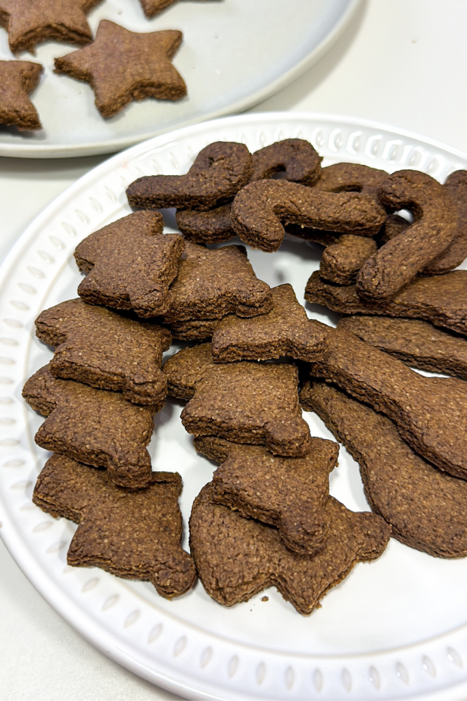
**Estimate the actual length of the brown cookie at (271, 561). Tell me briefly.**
The true length of the brown cookie at (271, 561), not its pixel size, is 6.5 centimetres.

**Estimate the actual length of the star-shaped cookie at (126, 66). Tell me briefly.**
The true length of the star-shaped cookie at (126, 66), not its pixel size, is 6.1 centimetres.

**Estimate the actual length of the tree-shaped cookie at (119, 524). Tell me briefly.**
The true length of the tree-shaped cookie at (119, 524), not its pixel size, is 6.4 centimetres.

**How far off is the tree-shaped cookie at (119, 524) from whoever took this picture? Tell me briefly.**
In camera coordinates, the tree-shaped cookie at (119, 524) has a depth of 26.3 centimetres.

